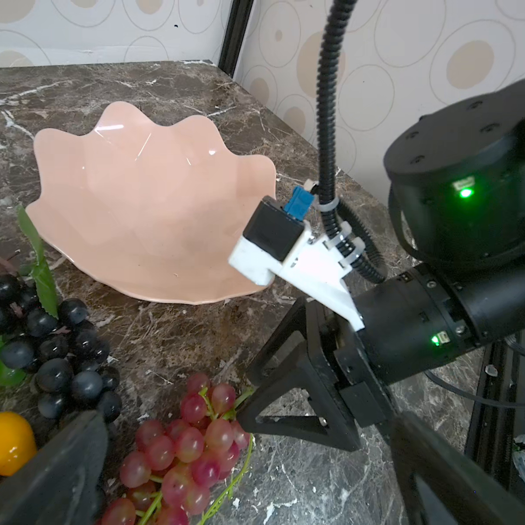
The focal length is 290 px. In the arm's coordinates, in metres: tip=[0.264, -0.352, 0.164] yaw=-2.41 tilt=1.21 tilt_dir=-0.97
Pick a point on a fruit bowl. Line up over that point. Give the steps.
Fruit bowl: at (144, 208)
Where the gripper would land: (180, 483)
Error right in the picture ≈ -0.071 m
Error up in the picture ≈ 0.236 m
Picture right, in the arm's axes = (cos(yaw), sin(yaw)) = (cos(-2.41), sin(-2.41)) = (-0.744, -0.668)
Picture up, in the arm's axes = (-sin(yaw), cos(yaw)) = (0.668, -0.744)
Move = error right × picture right + error up × picture up = -0.071 × (-0.744, -0.668) + 0.236 × (0.668, -0.744) = (0.210, -0.128) m
New position = tip + move = (0.264, -0.352) + (0.210, -0.128) = (0.474, -0.480) m
Distance to move = √(0.210² + (-0.128)²) = 0.246 m
Already lined up (within 0.02 m)? 0.246 ≥ 0.02, so no
